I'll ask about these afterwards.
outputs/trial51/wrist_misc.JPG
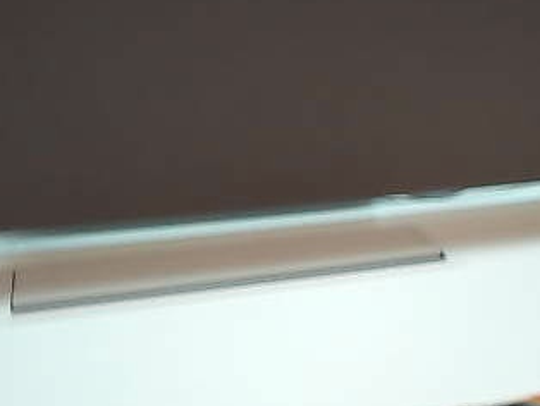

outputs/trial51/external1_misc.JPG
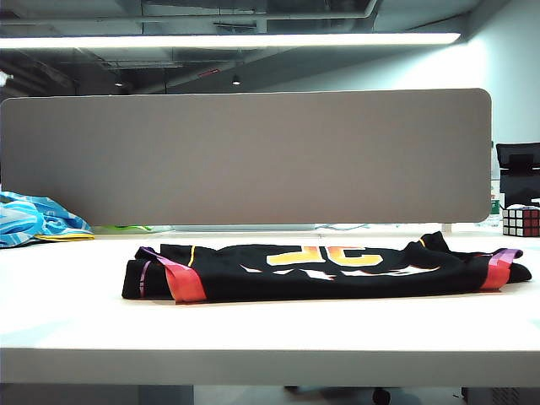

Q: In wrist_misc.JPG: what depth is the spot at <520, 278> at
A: 654 mm
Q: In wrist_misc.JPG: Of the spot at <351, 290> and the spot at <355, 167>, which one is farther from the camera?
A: the spot at <355, 167>
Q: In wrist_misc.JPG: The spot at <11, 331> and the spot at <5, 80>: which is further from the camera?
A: the spot at <5, 80>
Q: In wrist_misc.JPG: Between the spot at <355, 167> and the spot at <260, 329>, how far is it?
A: 265 mm
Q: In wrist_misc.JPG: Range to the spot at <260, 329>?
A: 574 mm
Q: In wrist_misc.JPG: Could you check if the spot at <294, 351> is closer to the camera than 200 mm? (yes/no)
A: no
